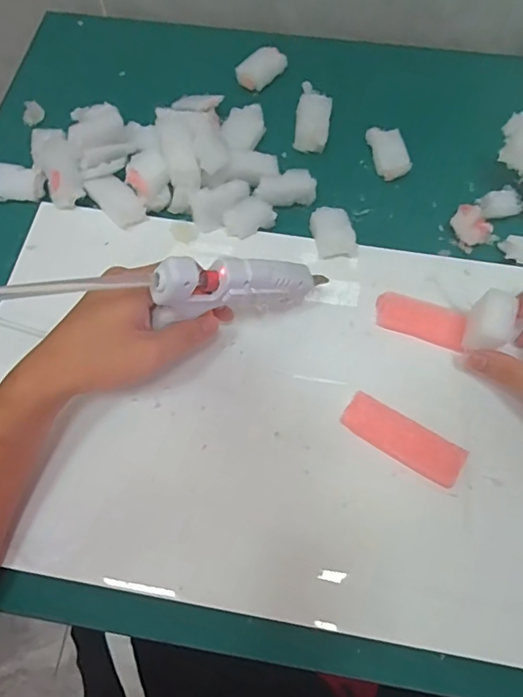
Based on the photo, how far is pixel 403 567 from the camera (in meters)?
0.336

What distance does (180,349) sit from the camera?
32.7 centimetres

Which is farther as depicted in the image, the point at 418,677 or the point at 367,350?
the point at 367,350

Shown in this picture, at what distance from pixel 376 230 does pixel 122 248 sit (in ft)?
0.755

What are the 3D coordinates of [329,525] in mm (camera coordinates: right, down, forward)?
(49, 127, 346)

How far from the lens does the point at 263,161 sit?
439 mm

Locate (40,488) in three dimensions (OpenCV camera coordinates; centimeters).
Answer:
(-16.1, 10.3, 35.3)

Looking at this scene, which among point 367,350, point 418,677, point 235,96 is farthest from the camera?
point 235,96

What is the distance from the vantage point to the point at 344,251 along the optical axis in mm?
415

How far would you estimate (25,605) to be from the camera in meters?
0.337

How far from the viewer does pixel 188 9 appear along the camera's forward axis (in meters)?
0.569

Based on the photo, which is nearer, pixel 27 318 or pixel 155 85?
pixel 27 318

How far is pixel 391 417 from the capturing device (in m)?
0.360

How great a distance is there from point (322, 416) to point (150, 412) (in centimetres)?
13.2

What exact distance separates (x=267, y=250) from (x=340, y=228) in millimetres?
66

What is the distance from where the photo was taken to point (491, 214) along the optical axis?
432mm

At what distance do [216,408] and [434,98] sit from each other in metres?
0.397

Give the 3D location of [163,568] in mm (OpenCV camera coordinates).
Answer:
(-68, 152, 334)

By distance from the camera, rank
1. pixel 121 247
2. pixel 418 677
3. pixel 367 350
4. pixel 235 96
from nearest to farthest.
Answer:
pixel 418 677, pixel 367 350, pixel 121 247, pixel 235 96

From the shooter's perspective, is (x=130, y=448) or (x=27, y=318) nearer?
(x=130, y=448)

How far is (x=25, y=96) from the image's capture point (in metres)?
0.505

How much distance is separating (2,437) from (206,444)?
0.136m

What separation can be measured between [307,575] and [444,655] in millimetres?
100
